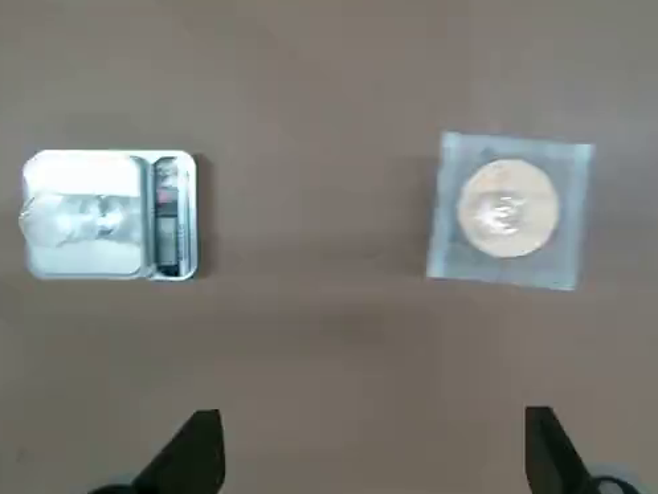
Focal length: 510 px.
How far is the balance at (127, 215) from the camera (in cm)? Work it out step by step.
Real size: about 21.2 cm
Opposite edges: (20, 215), (197, 215)
Size in the image = 197 - 20 = 177 px
Distance = focal length * real size / size in the image = 510 * 21.2 / 177 = 61.1 cm
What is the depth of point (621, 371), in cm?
55.5
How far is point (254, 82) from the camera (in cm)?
58.3
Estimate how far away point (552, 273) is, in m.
0.44
